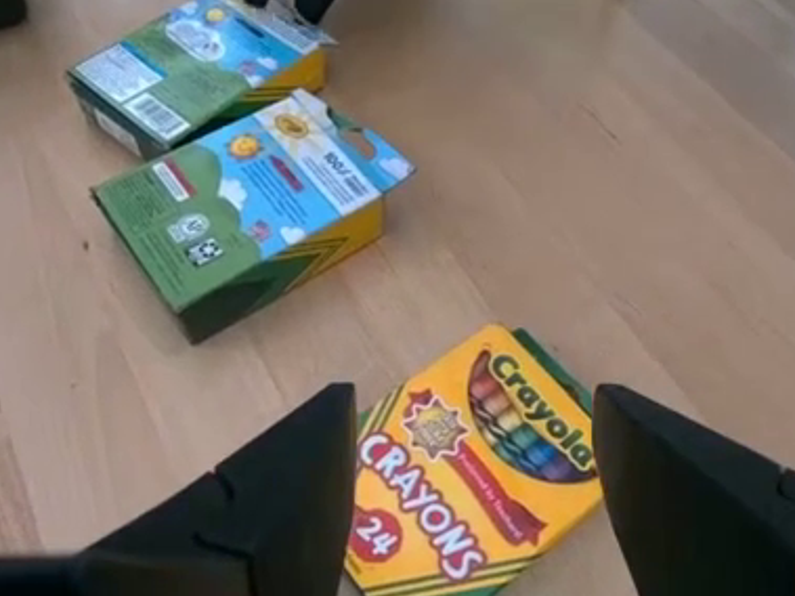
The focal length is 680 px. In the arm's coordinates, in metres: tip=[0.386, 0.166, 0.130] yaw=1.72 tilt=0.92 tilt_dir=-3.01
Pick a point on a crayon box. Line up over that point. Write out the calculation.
Crayon box: pixel (466, 481)
Where the gripper would land: (443, 565)
Error right in the image ≈ 0.008 m
Error up in the image ≈ 0.026 m
Image right, in the arm's axes = (cos(yaw), sin(yaw)) = (cos(1.72), sin(1.72)) = (-0.149, 0.989)
Image up, in the arm's axes = (-sin(yaw), cos(yaw)) = (-0.989, -0.149)
Move = error right × image right + error up × image up = 0.008 × (-0.149, 0.989) + 0.026 × (-0.989, -0.149) = (-0.027, 0.004) m
New position = tip + move = (0.386, 0.166) + (-0.027, 0.004) = (0.359, 0.170) m
Length of the move = √((-0.027)² + 0.004²) = 0.027 m
Lined up already (within 0.02 m)? 0.027 ≥ 0.02, so no
